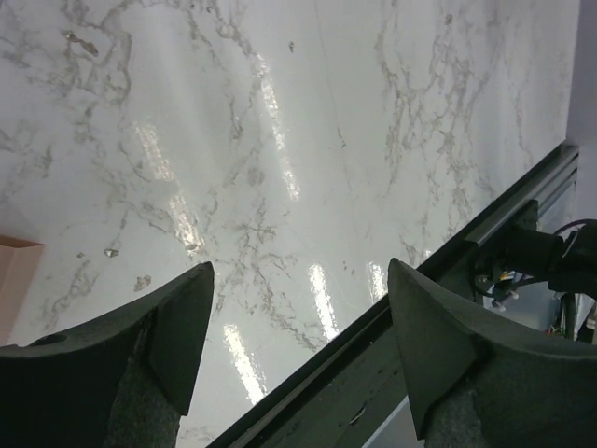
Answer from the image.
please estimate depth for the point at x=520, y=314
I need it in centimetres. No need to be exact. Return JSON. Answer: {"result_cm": 64}
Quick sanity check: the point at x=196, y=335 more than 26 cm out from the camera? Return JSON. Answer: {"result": false}
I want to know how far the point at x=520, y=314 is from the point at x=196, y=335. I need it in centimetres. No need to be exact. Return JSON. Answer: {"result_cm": 68}
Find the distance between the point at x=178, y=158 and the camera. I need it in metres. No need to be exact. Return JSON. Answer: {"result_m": 0.20}
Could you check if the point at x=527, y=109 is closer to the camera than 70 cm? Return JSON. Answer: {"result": true}
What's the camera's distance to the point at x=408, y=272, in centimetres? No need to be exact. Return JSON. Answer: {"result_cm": 13}
